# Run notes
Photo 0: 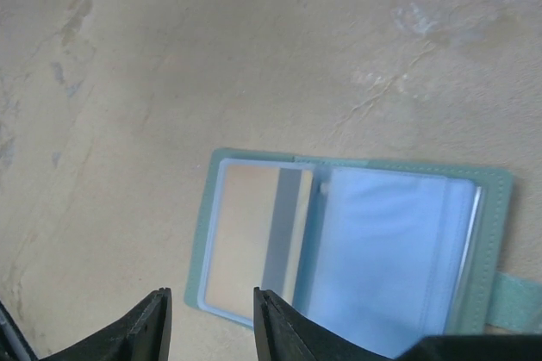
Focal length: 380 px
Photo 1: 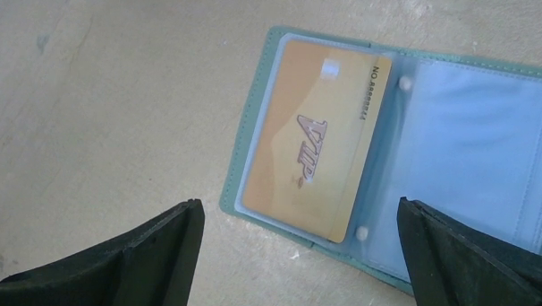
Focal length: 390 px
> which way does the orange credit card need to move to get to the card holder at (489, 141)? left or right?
Right
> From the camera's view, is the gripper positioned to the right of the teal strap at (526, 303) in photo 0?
No
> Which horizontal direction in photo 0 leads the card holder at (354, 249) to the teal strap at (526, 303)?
Right
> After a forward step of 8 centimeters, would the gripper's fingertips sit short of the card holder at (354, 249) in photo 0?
No
